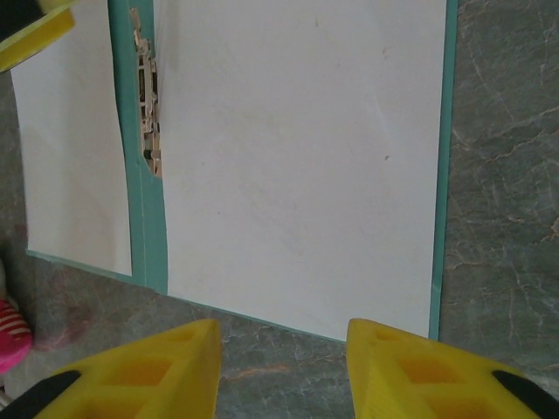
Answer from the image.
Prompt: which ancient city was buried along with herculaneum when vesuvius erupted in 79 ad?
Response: pompeii was buried in that eruption too.

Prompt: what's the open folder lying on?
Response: a grey marbled surface

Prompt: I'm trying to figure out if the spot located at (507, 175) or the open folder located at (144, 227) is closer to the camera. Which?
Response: The spot located at (507, 175).

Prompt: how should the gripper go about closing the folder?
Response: lift one cover by its outer edge and fold it over gently

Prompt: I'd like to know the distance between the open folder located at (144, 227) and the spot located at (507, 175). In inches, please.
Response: 11.1 in.

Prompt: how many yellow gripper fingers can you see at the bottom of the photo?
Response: two

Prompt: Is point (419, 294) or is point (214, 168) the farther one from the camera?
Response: Point (214, 168).

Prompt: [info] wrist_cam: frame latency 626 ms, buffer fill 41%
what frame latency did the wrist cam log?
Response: the wrist cam logged a frame latency of 626 ms.

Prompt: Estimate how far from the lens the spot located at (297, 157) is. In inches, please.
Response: 8.8 in.

